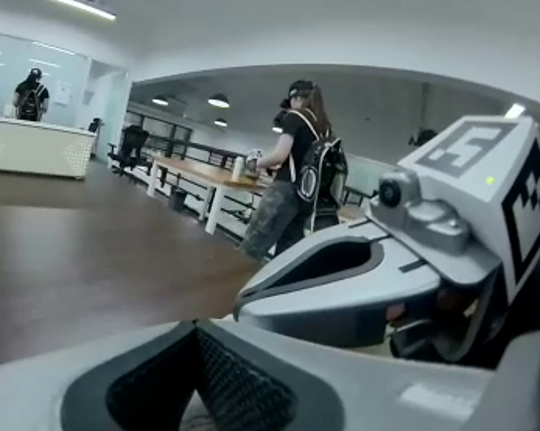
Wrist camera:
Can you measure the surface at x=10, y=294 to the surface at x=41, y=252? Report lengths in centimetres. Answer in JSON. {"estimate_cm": 9.5}
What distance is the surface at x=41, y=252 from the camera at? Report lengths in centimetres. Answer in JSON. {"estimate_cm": 20.9}
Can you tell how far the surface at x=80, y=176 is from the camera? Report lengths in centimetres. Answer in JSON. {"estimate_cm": 55.3}
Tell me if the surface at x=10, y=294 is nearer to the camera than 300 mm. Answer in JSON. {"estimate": true}
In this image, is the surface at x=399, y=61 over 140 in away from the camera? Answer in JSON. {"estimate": false}
